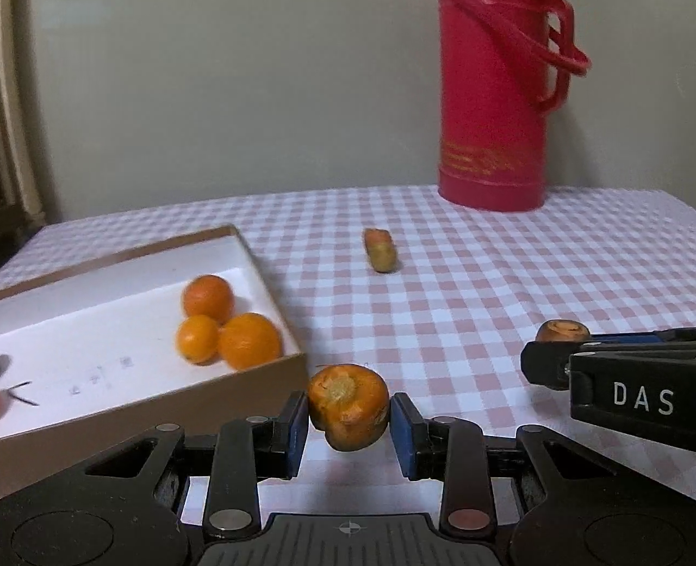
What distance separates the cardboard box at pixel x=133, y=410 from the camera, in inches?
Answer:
The depth is 6.6in.
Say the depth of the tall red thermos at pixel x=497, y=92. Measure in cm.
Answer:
Maybe 42.1cm.
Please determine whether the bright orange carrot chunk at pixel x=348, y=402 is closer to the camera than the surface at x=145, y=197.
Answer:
yes
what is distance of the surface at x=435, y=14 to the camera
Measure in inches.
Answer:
That's 19.5in.
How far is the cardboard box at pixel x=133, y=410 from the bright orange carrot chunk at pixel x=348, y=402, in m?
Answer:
~0.109m
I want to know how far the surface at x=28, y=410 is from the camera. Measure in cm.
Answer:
Roughly 21.4cm.
